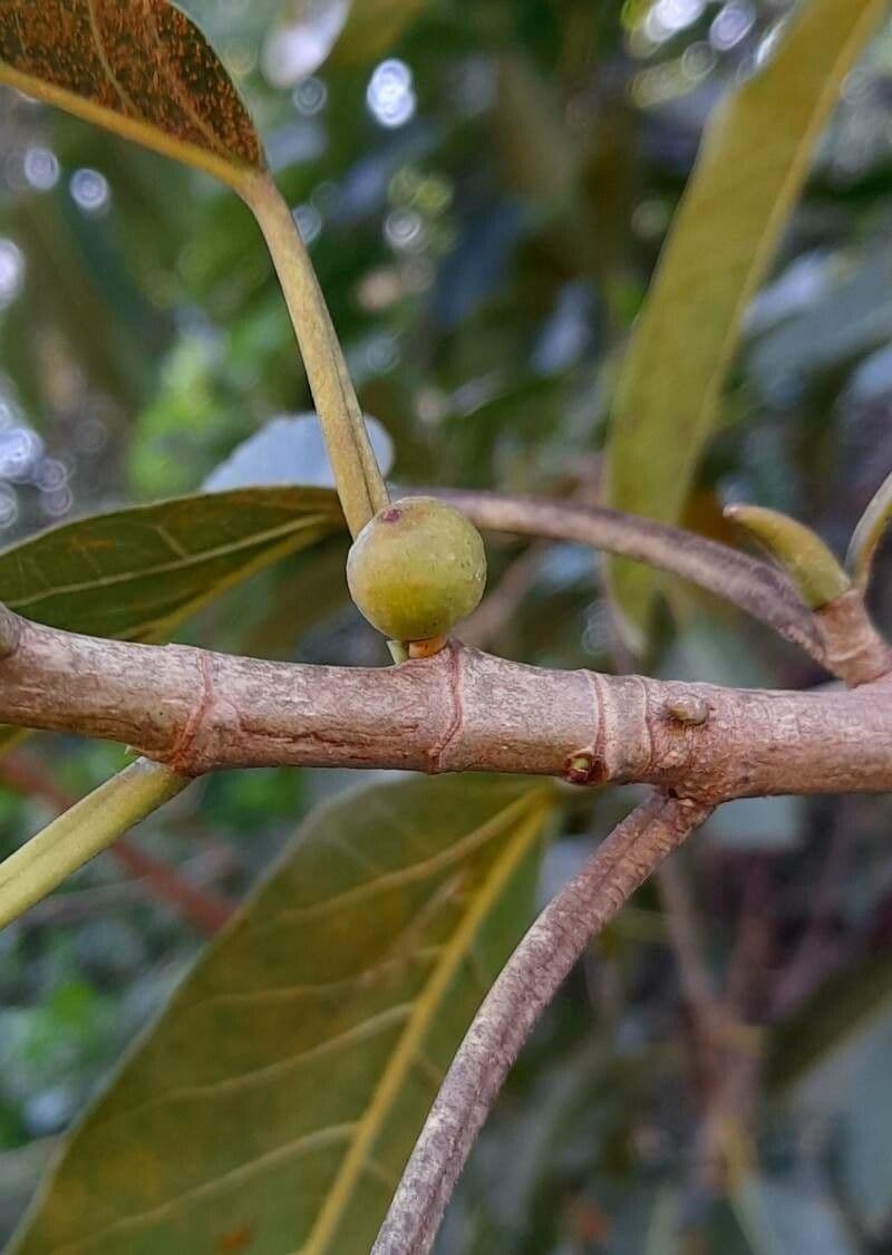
- How far does the camera sit from the curved branch at column 658, row 550? Answer in a sentence.
- From the look of it, the curved branch at column 658, row 550 is 0.166 m from the camera.
- Tell me how wide the curved branch at column 658, row 550 is. Answer in a sentence.
- From the image, the width of the curved branch at column 658, row 550 is estimated at 0.004 m.
- please estimate depth for the unripe fig at column 417, row 569
Answer in a sentence.
- The distance between the lens and the unripe fig at column 417, row 569 is 0.127 m.
